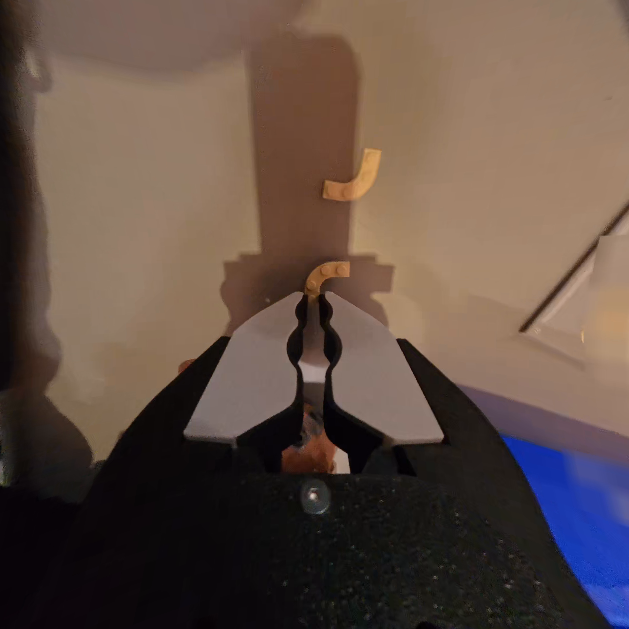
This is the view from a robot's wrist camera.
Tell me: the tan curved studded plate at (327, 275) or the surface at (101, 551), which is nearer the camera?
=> the surface at (101, 551)
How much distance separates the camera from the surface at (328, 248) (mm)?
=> 145 mm
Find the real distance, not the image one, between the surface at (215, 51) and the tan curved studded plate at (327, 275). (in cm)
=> 10.7 cm
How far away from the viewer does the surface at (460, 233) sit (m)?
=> 0.141 m
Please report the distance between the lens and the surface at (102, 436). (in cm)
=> 20.2 cm
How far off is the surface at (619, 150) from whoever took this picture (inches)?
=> 4.9 in
